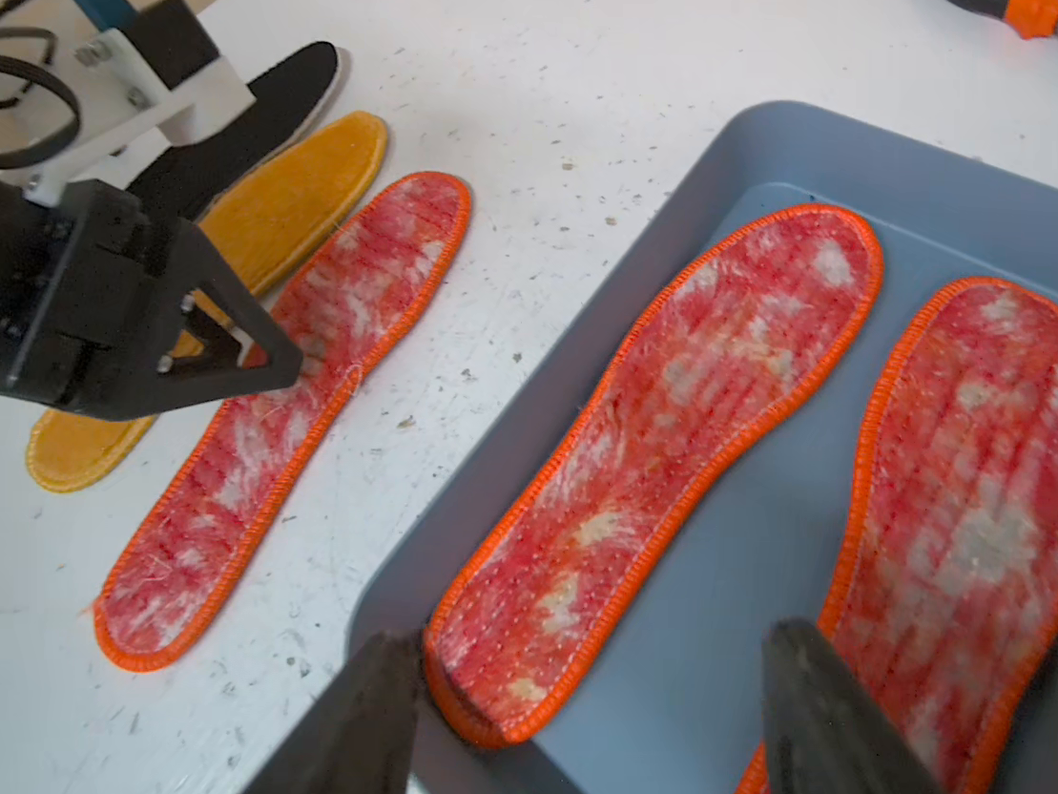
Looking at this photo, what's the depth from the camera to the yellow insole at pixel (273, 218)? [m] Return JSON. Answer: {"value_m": 0.359}
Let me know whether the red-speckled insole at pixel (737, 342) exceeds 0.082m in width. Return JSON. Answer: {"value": false}
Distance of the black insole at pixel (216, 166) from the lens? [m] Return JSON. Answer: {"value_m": 0.403}
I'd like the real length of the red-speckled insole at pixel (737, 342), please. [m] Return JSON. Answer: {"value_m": 0.237}
